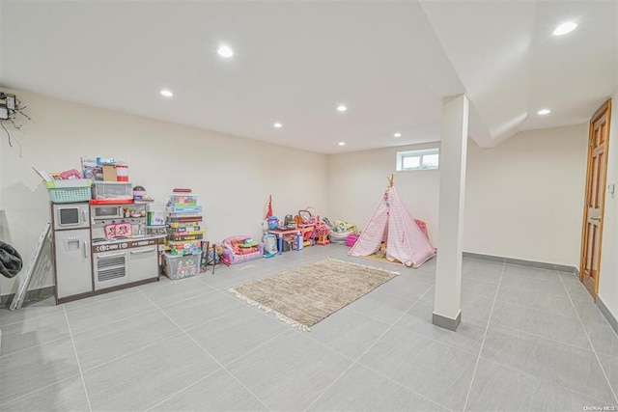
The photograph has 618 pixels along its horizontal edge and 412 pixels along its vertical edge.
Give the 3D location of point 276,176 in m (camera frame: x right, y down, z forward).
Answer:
(-0.84, -0.77, 6.34)

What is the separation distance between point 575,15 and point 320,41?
5.75 ft

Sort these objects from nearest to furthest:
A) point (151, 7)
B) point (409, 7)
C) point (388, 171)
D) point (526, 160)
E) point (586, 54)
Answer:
point (409, 7) < point (151, 7) < point (586, 54) < point (526, 160) < point (388, 171)

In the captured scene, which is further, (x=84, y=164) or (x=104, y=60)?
(x=84, y=164)

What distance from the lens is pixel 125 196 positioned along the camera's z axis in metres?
3.69

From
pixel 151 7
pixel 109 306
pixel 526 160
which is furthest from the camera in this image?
pixel 526 160

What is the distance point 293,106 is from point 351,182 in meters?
4.16

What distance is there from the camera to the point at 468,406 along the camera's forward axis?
1.65m

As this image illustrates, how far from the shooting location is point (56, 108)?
3295 millimetres

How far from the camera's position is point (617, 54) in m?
2.16

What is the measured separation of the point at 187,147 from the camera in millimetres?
4625

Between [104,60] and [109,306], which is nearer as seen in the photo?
[104,60]

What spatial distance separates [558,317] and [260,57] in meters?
4.29

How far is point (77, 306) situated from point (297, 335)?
279 centimetres

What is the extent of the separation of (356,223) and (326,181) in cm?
167

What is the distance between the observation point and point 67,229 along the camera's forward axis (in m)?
3.09

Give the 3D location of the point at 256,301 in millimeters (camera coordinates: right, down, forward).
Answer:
(-684, 1242, 3182)

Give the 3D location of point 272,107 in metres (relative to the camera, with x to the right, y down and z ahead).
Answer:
(-0.52, -1.42, 3.53)

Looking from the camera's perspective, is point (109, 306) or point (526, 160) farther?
point (526, 160)

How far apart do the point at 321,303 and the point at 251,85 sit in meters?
2.78

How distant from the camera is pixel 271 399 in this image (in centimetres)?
169

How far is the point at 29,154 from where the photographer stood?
10.3 feet

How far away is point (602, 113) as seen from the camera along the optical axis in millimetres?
3418
